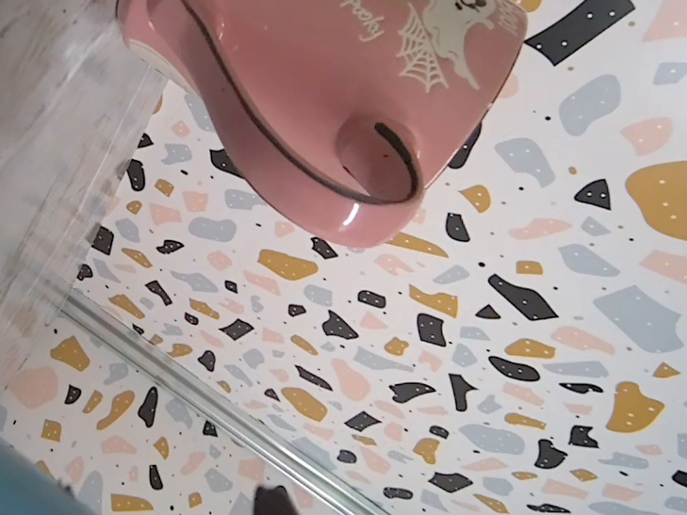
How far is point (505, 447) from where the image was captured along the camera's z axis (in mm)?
774

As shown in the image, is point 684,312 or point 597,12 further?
point 684,312

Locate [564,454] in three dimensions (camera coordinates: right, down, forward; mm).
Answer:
(204, 177, 751)

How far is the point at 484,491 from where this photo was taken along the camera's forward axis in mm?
865

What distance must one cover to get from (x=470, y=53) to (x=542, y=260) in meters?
0.373

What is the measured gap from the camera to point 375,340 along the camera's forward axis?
27.81 inches

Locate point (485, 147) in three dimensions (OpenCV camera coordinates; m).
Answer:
(0.094, -0.076, 0.488)

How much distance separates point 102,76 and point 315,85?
0.106m

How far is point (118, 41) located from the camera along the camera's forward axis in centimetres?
23.8

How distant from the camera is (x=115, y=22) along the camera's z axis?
0.216 metres

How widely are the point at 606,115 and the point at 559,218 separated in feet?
0.306

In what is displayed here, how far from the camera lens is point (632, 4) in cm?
38.9

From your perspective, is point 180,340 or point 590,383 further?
point 180,340

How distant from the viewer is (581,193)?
1.625ft

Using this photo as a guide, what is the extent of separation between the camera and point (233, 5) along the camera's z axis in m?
0.189

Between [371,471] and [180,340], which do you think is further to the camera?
[371,471]

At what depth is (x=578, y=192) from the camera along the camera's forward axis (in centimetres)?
49.7

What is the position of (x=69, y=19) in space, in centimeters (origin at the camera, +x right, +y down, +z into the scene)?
(-7.9, -6.5, 16.6)

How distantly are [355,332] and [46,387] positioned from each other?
1.400 ft

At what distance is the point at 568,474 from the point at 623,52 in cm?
48.6

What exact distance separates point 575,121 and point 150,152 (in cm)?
35.9

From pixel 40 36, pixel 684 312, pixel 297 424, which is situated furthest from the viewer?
pixel 297 424

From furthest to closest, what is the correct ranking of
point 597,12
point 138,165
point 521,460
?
1. point 521,460
2. point 138,165
3. point 597,12
